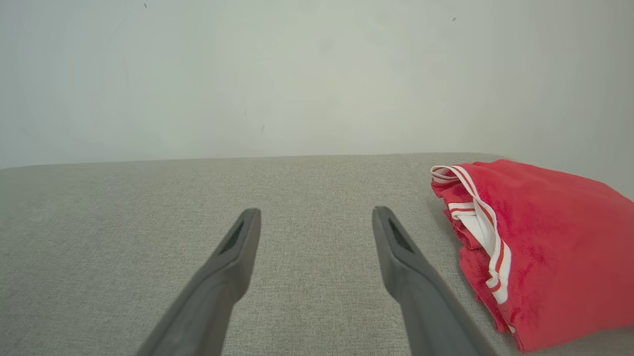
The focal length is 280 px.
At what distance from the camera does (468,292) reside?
8.79 inches

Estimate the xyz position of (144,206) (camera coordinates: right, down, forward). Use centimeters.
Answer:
(-21.4, 3.6, 35.1)

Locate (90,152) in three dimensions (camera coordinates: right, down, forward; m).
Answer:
(-0.541, -0.061, 0.688)

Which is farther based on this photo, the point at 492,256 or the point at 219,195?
the point at 219,195

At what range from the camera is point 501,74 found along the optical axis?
573 millimetres

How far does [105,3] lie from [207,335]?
706mm

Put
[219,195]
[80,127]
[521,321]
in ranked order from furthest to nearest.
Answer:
[80,127], [219,195], [521,321]

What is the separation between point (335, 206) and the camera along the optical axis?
33.4 cm

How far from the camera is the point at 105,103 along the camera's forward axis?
63.3 cm

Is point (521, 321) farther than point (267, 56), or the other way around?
point (267, 56)

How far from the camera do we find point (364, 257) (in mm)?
260

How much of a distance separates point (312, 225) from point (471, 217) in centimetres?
15.7

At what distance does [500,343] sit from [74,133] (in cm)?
87.5

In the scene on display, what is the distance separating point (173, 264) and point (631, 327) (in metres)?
0.396

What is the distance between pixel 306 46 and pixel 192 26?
216mm

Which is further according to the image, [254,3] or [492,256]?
[254,3]

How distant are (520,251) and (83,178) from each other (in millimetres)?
574

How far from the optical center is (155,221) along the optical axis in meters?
0.322

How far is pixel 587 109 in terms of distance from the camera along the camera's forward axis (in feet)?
1.942

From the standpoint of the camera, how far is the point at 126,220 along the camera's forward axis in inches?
12.92

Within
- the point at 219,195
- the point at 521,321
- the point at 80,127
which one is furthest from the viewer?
the point at 80,127

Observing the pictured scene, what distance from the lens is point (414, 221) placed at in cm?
30.5

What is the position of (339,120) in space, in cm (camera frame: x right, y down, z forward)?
(4.9, -12.4, 62.9)
